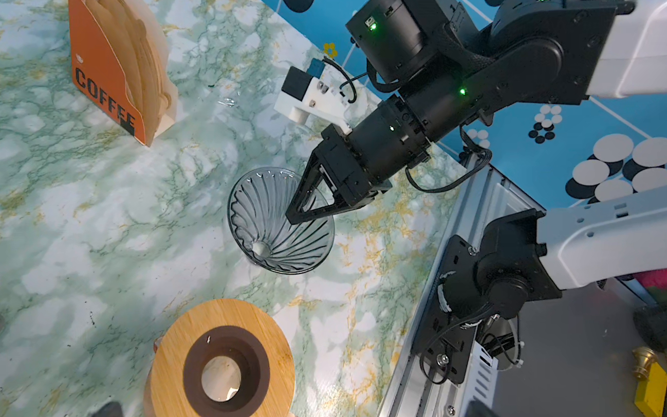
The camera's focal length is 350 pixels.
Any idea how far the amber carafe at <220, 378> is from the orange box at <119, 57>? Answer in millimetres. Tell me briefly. The amber carafe at <220, 378> and the orange box at <119, 57> are 305mm apart.
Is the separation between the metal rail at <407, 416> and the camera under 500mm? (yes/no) Yes.
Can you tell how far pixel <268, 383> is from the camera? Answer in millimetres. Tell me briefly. The distance between the lens and pixel <268, 383> is 236mm.
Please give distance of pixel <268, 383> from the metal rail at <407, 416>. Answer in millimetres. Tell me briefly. A straight line from pixel <268, 383> to the metal rail at <407, 416> would be 216mm long.
